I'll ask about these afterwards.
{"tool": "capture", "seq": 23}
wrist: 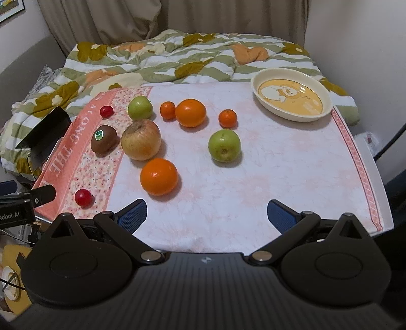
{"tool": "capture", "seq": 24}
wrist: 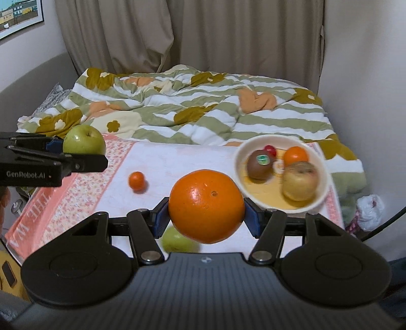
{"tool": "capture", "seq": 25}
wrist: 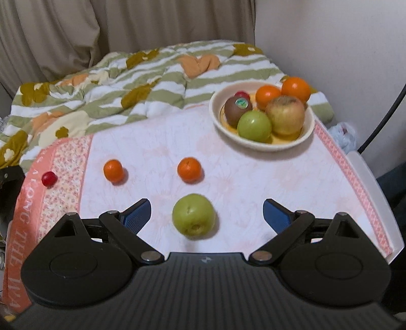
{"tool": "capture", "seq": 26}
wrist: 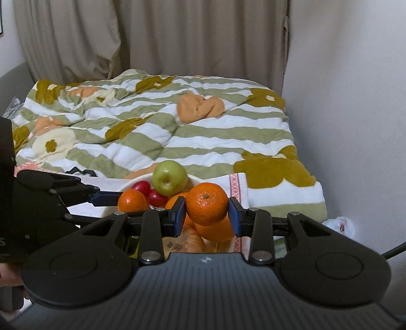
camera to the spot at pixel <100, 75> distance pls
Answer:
119.1 cm
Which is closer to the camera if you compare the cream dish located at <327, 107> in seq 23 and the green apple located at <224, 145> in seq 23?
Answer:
The green apple
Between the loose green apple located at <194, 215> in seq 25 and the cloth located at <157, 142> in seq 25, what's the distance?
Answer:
17.9 cm
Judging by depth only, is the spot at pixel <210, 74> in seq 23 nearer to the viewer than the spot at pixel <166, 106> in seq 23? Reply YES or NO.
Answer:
NO
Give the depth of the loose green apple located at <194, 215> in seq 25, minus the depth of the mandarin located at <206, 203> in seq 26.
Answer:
8.0 cm
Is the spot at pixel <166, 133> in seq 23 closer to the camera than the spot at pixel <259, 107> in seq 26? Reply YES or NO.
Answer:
YES
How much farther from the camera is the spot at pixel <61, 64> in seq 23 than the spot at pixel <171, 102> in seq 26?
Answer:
36.2 cm
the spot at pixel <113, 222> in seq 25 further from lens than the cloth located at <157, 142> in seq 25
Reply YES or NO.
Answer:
NO
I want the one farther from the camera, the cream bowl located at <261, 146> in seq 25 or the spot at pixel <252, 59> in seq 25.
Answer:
The spot at pixel <252, 59> in seq 25
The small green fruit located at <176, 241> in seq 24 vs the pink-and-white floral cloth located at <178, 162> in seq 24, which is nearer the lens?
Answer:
The small green fruit
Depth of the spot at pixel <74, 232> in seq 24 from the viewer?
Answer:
6.4 cm
